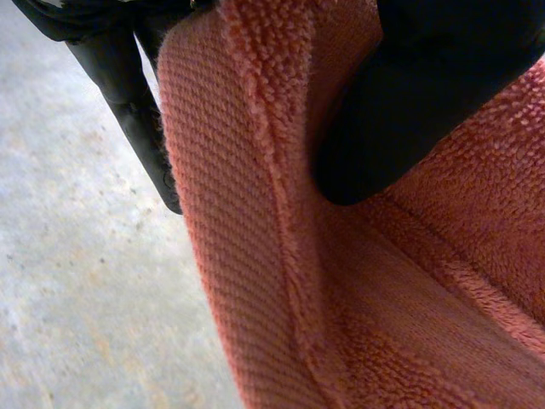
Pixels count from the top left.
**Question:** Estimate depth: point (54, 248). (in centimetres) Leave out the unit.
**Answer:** 70

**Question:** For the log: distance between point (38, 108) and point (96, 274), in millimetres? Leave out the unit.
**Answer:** 450

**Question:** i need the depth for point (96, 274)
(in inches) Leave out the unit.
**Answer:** 27

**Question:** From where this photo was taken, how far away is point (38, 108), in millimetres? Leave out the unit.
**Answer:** 811

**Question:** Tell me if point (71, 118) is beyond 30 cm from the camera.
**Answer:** yes

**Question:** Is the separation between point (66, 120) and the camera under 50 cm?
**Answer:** no

